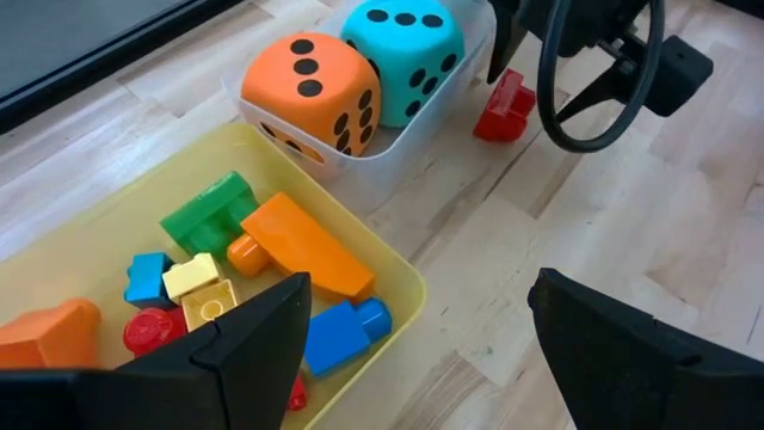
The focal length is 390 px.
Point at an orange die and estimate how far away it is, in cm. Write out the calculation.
Position in the image: (312, 81)
Opposite edges: (262, 52), (378, 117)
Size in pixels = √((378 - 262)² + (117 - 52)²) = 133 px
Real size ≈ 9.6 cm
Depth = focal length × real size / size in pixels = 390 × 9.6 / 133 = 28.2 cm
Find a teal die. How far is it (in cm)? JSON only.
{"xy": [401, 31], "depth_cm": 29.3}
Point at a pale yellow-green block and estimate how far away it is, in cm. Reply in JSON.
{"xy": [213, 299], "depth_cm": 24.6}
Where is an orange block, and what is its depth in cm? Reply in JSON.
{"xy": [49, 339], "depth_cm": 20.9}
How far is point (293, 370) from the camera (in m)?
0.091
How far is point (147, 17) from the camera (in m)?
0.401
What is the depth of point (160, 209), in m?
0.275
